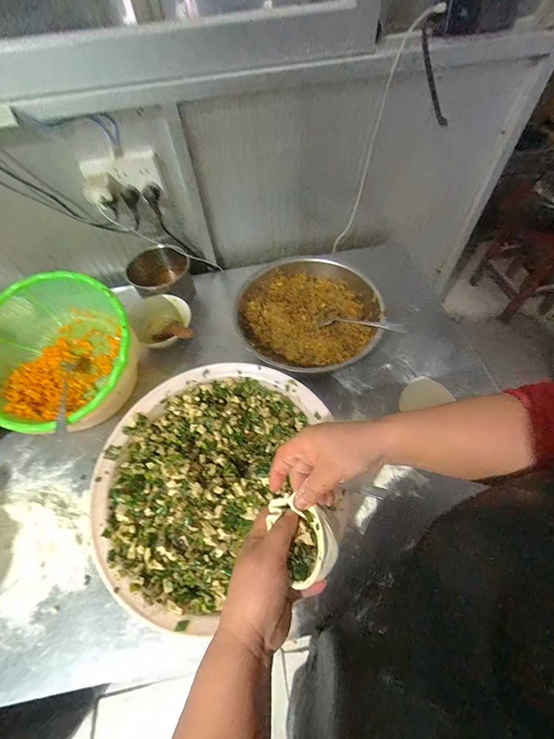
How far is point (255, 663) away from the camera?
24.9 cm

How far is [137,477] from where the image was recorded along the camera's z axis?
1.593 feet

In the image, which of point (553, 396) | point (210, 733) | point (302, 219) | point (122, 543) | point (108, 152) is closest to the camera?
point (210, 733)

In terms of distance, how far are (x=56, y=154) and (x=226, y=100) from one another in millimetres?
338

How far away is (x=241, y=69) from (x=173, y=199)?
0.292 meters

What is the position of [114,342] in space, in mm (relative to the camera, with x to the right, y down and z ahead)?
(-338, -55, 678)

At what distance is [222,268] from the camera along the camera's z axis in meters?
0.911

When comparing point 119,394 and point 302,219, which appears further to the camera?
point 302,219

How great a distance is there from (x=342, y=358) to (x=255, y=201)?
0.475m

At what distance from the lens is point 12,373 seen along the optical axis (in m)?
0.642

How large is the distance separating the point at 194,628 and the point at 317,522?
21.2cm

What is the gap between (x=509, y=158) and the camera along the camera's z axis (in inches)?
54.29

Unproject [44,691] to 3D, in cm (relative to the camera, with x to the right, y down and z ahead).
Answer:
(-31.9, 44.1, 44.7)

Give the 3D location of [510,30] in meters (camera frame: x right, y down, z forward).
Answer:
(0.452, -0.655, 0.629)

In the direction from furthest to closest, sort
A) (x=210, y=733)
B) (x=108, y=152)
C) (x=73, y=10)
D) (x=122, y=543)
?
(x=108, y=152), (x=73, y=10), (x=122, y=543), (x=210, y=733)

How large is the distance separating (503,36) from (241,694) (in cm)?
106.9

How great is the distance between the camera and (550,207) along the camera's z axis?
149.1cm

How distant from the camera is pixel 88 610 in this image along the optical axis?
51.0 centimetres

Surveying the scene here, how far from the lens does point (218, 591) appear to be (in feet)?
1.289

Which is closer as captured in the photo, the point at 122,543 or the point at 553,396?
the point at 553,396

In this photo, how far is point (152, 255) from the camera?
0.800m

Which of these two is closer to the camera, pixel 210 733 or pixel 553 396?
pixel 210 733

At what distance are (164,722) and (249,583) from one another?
1387mm
